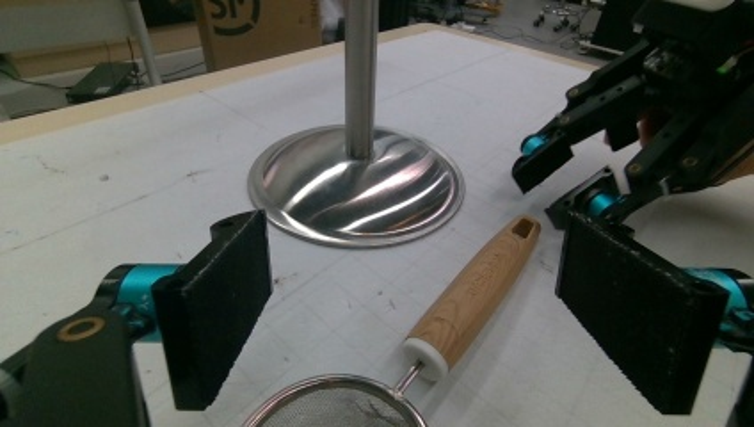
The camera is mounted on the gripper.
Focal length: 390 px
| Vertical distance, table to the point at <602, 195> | 3.6cm |
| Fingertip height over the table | 7.7cm |
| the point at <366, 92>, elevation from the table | 6.4cm |
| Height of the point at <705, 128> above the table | 7.5cm |
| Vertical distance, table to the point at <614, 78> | 7.9cm |
